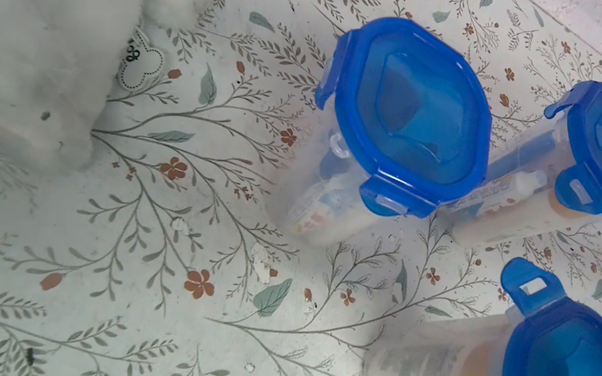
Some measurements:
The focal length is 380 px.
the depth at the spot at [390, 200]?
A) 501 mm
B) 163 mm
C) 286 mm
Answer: B) 163 mm
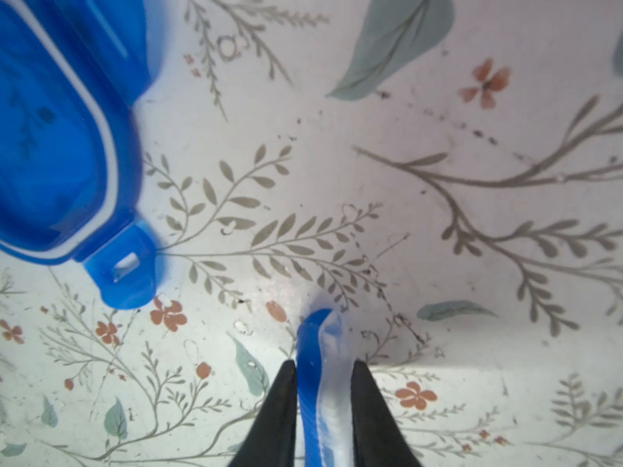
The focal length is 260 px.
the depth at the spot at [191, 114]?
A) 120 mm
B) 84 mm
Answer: B) 84 mm
